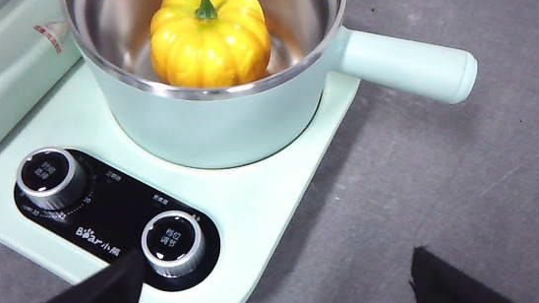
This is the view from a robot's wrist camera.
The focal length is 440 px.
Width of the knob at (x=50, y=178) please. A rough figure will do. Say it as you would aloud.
thirty-eight millimetres
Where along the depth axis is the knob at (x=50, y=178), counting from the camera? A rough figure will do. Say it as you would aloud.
two hundred sixty millimetres
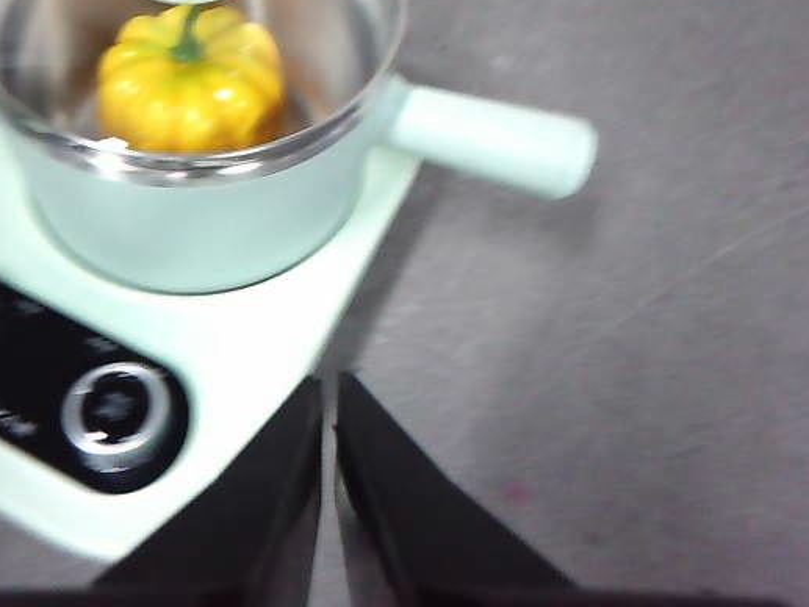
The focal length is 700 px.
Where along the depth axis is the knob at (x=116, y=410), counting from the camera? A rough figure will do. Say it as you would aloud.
two hundred forty-nine millimetres
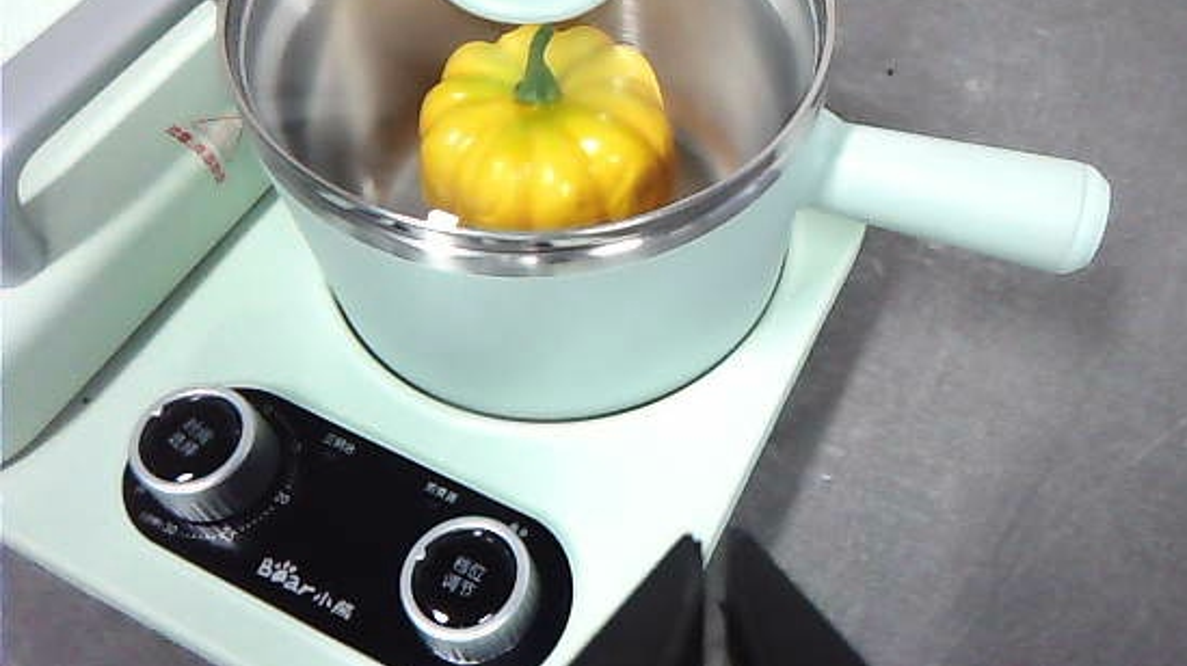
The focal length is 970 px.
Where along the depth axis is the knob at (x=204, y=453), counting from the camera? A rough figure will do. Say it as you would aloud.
two hundred sixty-four millimetres
